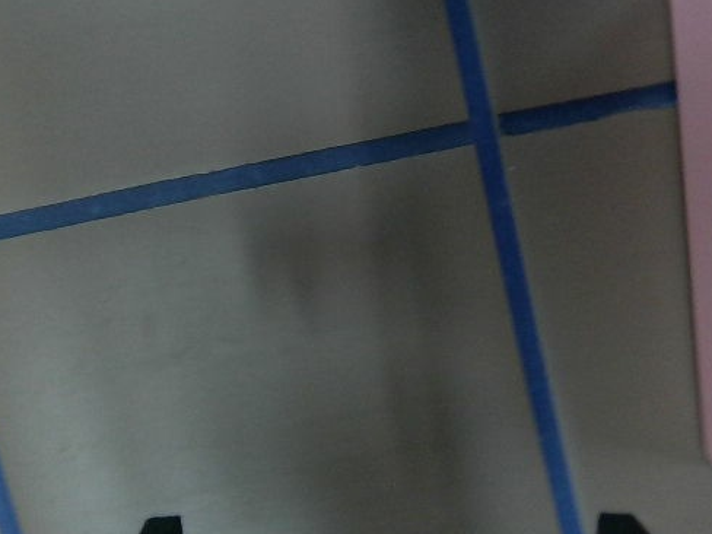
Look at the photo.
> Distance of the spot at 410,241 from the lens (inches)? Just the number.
10.8
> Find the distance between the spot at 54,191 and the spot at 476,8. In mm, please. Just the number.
179
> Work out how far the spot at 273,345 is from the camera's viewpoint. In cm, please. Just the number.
27.6
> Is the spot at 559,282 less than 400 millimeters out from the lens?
Yes.
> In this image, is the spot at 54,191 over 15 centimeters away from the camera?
Yes.
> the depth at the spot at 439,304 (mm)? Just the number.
278
